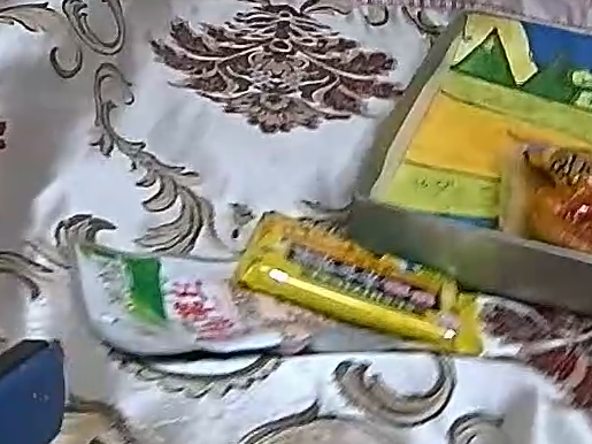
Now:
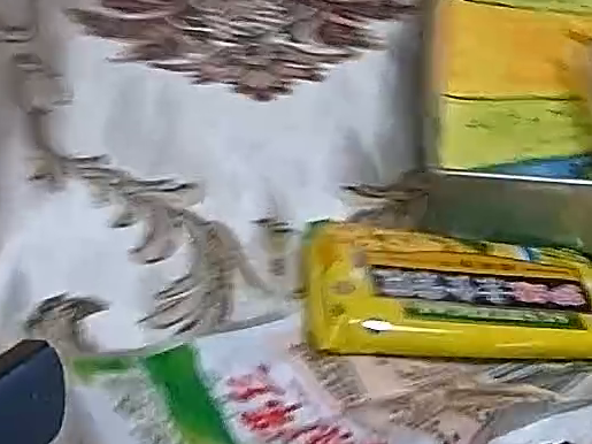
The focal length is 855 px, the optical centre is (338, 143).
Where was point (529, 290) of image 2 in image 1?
[396, 286]
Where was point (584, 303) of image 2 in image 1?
[434, 304]
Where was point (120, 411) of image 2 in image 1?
[100, 278]
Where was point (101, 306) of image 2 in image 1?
[111, 227]
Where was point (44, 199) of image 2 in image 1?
[95, 157]
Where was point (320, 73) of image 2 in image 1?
[316, 124]
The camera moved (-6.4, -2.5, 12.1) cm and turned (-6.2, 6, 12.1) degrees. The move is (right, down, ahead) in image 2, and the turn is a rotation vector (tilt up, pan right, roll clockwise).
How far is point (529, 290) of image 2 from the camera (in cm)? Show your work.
Same point in image 1: (396, 286)
Lens distortion: small
With the camera's turn undone = (396, 286) rotated by (6.2, -6, -12.1) degrees = (325, 187)
Shift in x = 325 - 529 = -204 px
Pixels from centre = 325 - 338 = -13 px
Depth = (focal length * move right - pixels from centre * move ahead) / shift = (855 * (-6.4) - (-13) * 12.1) / (-204) = (-5472 - (-157.3)) / (-204) = -5314.7 / (-204) = 26.1 cm
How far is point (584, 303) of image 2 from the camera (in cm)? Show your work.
Same point in image 1: (434, 304)
Lens distortion: too large to triangulate
Depth: about 25.7 cm
